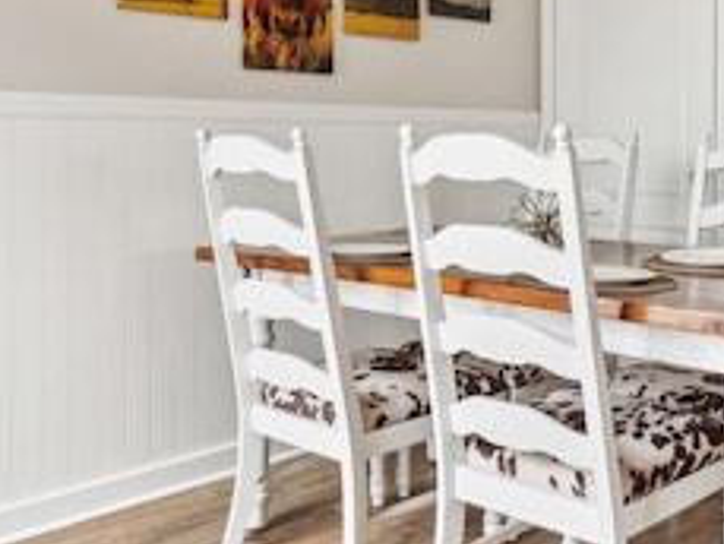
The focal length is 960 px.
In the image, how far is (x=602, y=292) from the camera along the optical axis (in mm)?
1807

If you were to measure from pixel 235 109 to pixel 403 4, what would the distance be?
814mm

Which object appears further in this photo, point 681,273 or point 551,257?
point 681,273

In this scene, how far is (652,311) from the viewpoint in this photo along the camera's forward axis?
164cm

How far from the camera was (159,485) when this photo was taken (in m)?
3.06

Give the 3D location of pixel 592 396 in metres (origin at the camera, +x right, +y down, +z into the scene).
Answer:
(0.39, 0.21, 1.62)

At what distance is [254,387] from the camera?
8.41ft

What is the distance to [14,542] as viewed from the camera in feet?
9.14

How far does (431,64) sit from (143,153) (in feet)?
3.88

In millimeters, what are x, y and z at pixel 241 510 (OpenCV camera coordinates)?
(-267, 569, 2565)

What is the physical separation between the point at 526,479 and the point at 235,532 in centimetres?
97

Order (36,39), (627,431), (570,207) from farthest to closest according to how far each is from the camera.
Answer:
(36,39)
(627,431)
(570,207)

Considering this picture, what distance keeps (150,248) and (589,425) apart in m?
1.68

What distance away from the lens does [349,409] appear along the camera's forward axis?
7.26 ft

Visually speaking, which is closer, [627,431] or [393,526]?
[627,431]

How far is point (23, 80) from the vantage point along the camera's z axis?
269 centimetres

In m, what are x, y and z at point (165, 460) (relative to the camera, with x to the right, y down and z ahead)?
(-0.54, 0.53, 3.08)

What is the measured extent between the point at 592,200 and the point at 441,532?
153 centimetres

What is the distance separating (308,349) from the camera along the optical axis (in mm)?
3312

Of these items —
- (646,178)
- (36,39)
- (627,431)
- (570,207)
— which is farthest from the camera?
(646,178)

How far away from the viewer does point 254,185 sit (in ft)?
10.2

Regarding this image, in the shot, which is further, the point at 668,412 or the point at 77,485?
the point at 77,485

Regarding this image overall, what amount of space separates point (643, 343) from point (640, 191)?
201 centimetres
